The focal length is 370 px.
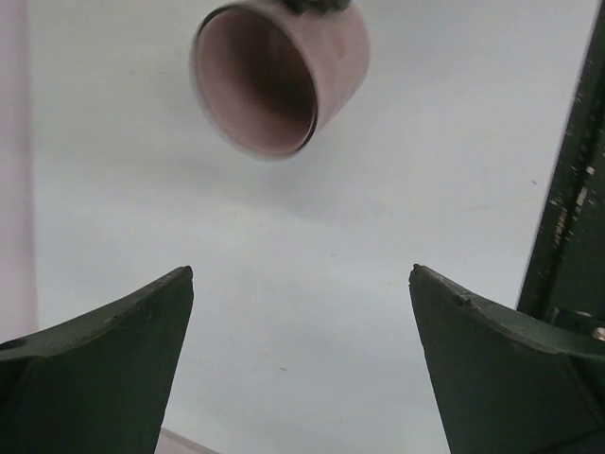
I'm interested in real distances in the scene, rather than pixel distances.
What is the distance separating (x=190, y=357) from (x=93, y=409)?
1.586 ft

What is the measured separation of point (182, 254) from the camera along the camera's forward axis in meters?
0.500

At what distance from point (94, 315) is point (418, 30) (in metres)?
0.378

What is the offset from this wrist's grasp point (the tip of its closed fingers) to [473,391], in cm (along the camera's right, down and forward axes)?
(4.5, 2.4, -5.5)

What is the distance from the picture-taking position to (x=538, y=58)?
32.8cm

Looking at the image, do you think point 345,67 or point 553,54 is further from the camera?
point 553,54

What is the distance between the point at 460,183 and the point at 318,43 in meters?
0.230

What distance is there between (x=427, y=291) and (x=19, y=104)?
2.176 ft

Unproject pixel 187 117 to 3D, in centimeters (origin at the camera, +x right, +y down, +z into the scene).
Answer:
(-14.9, -14.1, 46.4)

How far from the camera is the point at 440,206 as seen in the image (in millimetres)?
376

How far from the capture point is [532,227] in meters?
0.351

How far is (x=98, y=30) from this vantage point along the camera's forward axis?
489 mm

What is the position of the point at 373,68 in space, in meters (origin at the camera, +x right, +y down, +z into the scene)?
(0.070, -0.166, 0.377)

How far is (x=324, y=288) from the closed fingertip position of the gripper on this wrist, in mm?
291

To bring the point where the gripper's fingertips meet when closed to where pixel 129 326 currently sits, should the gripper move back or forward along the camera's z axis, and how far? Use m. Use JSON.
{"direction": "back", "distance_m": 0.053}

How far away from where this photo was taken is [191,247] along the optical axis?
0.493 m

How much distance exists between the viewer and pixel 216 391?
0.518 metres

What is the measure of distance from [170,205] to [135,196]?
0.201 feet

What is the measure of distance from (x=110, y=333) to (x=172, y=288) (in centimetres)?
4.0

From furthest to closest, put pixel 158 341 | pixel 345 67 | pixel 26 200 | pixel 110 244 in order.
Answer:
1. pixel 26 200
2. pixel 110 244
3. pixel 345 67
4. pixel 158 341

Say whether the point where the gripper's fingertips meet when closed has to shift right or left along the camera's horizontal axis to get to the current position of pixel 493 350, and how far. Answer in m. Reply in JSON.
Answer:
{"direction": "right", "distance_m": 0.045}

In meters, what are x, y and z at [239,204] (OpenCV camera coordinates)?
(-0.082, -0.031, 0.457)

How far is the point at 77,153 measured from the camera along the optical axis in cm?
53.8

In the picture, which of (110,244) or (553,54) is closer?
(553,54)

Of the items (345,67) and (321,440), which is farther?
(321,440)

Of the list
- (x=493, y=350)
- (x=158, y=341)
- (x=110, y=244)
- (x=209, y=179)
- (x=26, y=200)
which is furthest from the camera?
(x=26, y=200)

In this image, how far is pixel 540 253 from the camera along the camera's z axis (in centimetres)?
35.4
